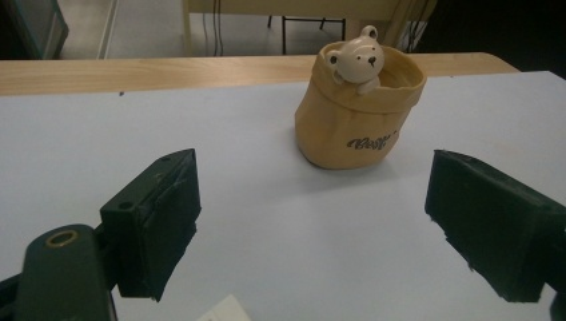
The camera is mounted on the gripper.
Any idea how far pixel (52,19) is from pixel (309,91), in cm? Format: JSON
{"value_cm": 169.1}
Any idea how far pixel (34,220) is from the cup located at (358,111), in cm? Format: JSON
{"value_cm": 20.9}
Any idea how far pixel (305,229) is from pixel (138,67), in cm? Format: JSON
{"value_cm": 28.0}
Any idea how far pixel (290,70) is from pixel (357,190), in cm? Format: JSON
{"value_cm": 21.8}
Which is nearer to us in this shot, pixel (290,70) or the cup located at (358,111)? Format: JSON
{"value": "cup located at (358,111)"}
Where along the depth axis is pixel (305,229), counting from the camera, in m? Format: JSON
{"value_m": 0.193}
